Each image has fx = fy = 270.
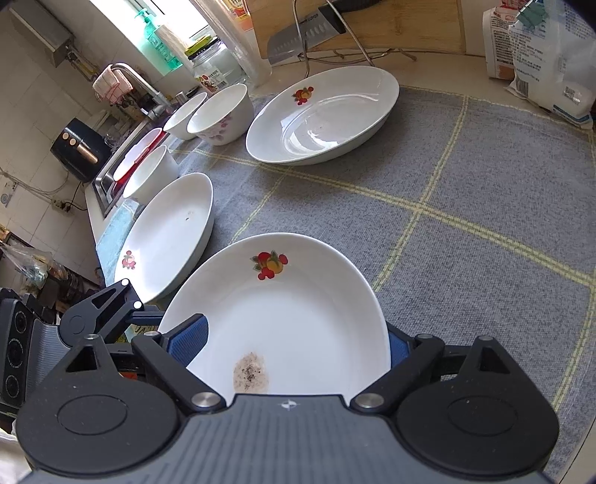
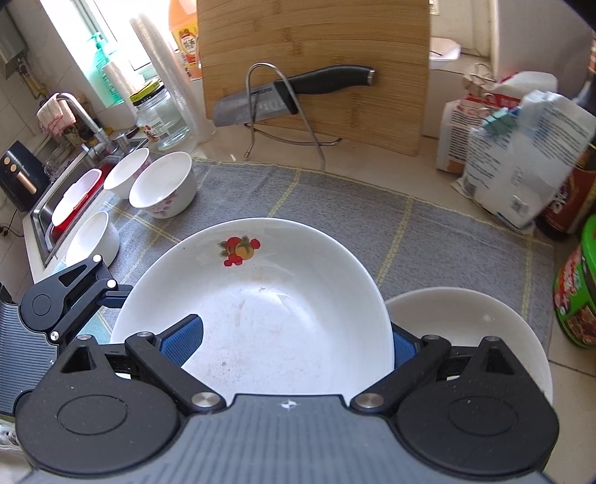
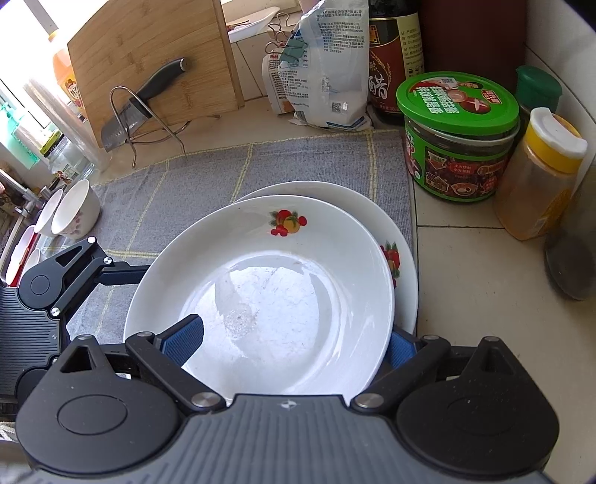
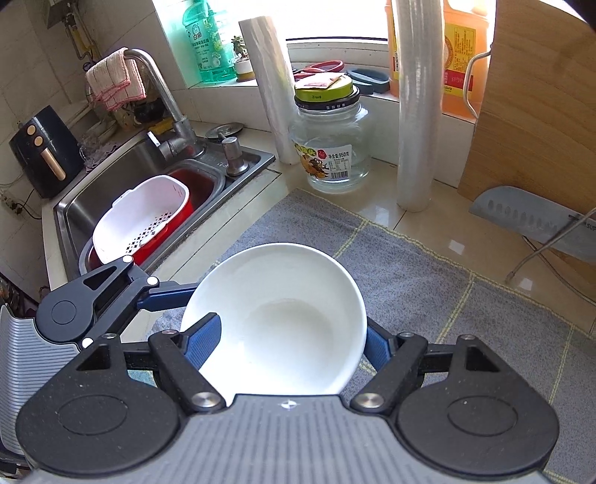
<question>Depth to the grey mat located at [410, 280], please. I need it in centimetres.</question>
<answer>27.0 cm.</answer>
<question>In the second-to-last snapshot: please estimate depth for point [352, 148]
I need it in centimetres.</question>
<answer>26.8 cm.</answer>
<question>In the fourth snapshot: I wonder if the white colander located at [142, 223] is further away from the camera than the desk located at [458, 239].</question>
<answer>Yep.</answer>
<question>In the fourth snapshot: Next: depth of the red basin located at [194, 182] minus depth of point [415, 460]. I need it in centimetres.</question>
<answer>45.9 cm.</answer>
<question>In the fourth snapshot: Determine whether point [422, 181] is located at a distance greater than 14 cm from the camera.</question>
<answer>Yep.</answer>
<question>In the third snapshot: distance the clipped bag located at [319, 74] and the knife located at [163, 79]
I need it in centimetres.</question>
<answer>19.5 cm.</answer>
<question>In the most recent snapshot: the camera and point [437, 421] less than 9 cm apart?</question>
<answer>Yep.</answer>
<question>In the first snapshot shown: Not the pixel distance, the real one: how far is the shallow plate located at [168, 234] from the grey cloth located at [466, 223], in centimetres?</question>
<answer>33.0 cm.</answer>
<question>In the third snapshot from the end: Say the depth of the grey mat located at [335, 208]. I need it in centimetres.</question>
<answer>30.4 cm.</answer>
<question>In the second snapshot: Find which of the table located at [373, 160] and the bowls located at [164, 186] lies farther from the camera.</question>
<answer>The bowls.</answer>
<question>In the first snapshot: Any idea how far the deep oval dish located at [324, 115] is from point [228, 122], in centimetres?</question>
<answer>13.3 cm.</answer>
